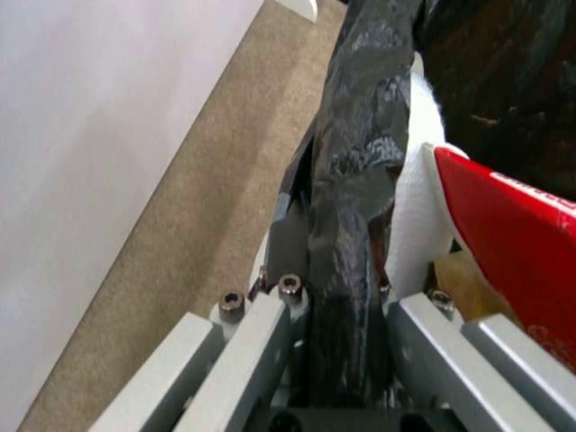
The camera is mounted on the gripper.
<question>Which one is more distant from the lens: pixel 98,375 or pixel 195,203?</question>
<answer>Pixel 195,203</answer>
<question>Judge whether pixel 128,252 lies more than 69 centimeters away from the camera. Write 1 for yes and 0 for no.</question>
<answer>0</answer>
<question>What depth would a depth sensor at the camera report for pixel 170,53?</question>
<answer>40 centimeters</answer>
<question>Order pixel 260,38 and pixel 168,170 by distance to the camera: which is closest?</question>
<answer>Pixel 168,170</answer>
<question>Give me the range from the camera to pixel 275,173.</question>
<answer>58 centimeters</answer>
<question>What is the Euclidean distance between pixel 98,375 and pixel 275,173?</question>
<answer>37 centimeters</answer>
